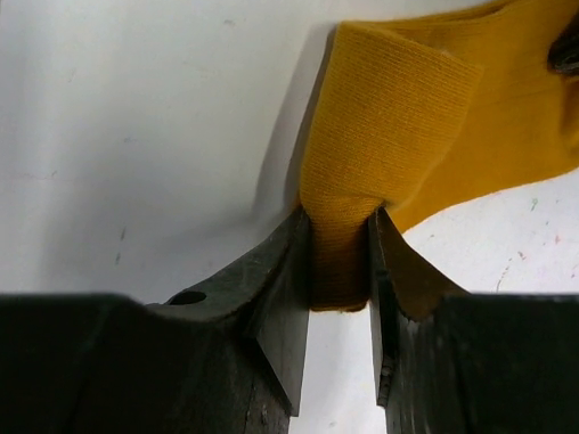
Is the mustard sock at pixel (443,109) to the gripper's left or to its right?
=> right
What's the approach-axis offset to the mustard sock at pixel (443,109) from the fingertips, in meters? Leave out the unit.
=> 0.017
